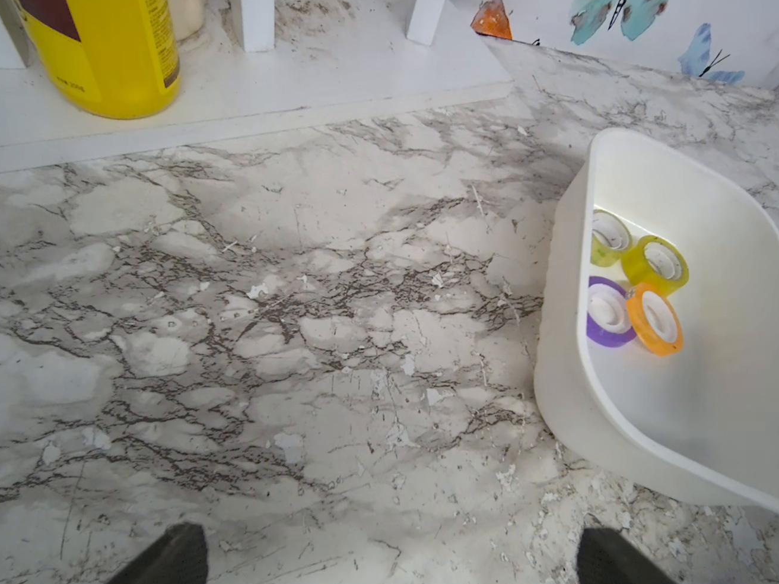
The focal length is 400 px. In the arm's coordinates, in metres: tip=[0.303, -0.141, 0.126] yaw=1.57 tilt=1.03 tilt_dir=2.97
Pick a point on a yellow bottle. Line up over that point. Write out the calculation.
Yellow bottle: at (91, 4)
Where the gripper would land: (328, 560)
Offset right in the image ≈ -0.142 m
Offset up in the image ≈ 0.214 m
Image right, in the arm's axes = (cos(yaw), sin(yaw)) = (cos(1.57), sin(1.57)) = (0.001, 1.000)
Image up, in the arm's axes = (-sin(yaw), cos(yaw)) = (-1.000, 0.001)
Move = offset right × image right + offset up × image up = -0.142 × (0.001, 1.000) + 0.214 × (-1.000, 0.001) = (-0.214, -0.142) m
Target = tip + move = (0.303, -0.141) + (-0.214, -0.142) = (0.089, -0.283) m
Length of the move = √((-0.214)² + (-0.142)²) = 0.257 m
Lined up already (within 0.02 m)? 0.257 ≥ 0.02, so no
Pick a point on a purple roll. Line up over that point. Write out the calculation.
Purple roll: at (609, 323)
Where the gripper would land: (328, 560)
Offset right in the image ≈ 0.189 m
Offset up in the image ≈ 0.138 m
Image right, in the arm's axes = (cos(yaw), sin(yaw)) = (cos(1.57), sin(1.57)) = (0.001, 1.000)
Image up, in the arm's axes = (-sin(yaw), cos(yaw)) = (-1.000, 0.001)
Move = offset right × image right + offset up × image up = 0.189 × (0.001, 1.000) + 0.138 × (-1.000, 0.001) = (-0.138, 0.189) m
Target = tip + move = (0.303, -0.141) + (-0.138, 0.189) = (0.165, 0.048) m
Length of the move = √((-0.138)² + 0.189²) = 0.234 m
Lined up already (within 0.02 m)? 0.234 ≥ 0.02, so no
